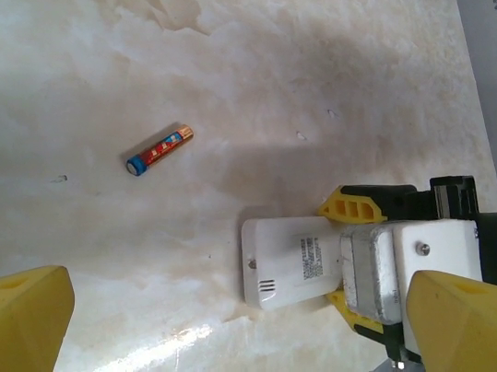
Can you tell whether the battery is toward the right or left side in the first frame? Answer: left
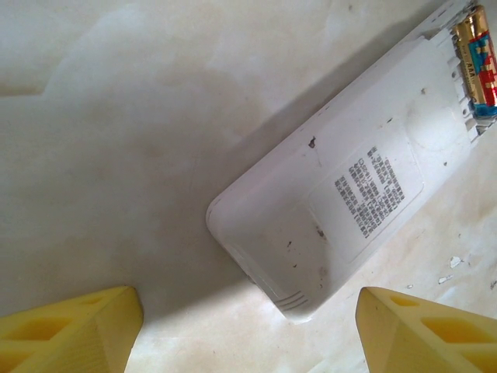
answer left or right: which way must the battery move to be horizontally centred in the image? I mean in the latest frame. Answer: left
